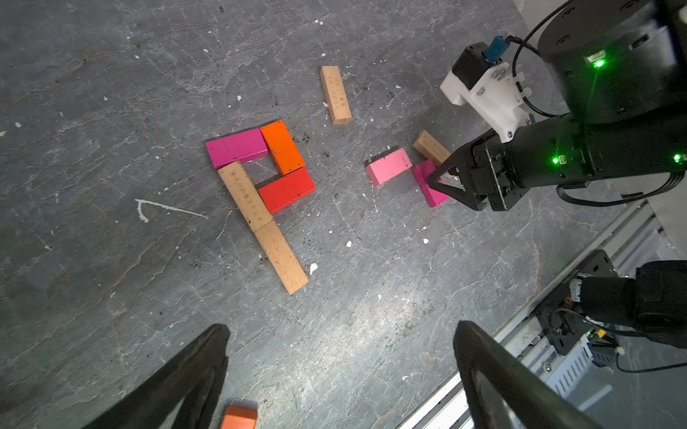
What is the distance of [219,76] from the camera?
296mm

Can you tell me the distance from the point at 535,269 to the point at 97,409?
548 millimetres

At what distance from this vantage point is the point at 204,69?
0.959 feet

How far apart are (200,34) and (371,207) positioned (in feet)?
0.974

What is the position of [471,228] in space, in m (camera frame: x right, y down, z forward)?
(0.193, 0.032, 0.360)

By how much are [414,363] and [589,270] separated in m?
0.356

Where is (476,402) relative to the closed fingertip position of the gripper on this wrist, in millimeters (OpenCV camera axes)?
(46, 14, -12)

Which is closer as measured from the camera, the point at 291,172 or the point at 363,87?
the point at 291,172

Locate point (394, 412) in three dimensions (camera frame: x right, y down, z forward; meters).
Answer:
(0.059, 0.222, 0.274)

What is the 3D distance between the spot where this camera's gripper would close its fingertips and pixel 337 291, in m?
0.194

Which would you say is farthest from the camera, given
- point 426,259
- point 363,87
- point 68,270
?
point 363,87

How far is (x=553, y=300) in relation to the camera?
1.199 ft

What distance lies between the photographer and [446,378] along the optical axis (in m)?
0.301

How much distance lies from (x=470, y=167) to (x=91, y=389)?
1.314 ft

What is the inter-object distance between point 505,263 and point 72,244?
520mm

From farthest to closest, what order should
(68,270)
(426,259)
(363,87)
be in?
(363,87)
(426,259)
(68,270)

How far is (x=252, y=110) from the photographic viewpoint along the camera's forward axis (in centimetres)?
29.9

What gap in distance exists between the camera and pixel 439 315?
316 millimetres

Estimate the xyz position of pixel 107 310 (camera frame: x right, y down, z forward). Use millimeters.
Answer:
(-216, 91, 220)

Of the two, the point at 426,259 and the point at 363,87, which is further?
the point at 363,87

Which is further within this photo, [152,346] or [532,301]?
[532,301]

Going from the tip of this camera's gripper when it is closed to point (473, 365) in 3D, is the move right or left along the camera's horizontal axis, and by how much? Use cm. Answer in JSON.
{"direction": "right", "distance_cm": 4.6}

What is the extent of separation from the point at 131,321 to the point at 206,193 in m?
0.130

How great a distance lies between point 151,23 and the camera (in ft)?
0.936

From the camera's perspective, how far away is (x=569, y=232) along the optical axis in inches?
16.59

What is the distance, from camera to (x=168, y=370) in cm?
6.9

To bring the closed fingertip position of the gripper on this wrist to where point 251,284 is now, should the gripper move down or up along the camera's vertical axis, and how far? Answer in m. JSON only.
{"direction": "down", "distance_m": 0.029}
